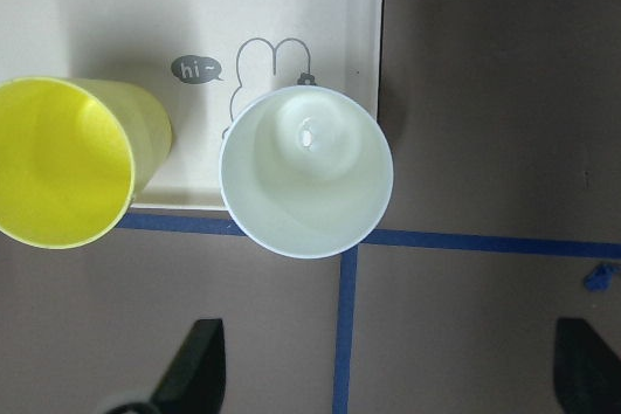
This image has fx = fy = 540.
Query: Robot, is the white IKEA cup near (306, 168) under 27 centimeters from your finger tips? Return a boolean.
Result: true
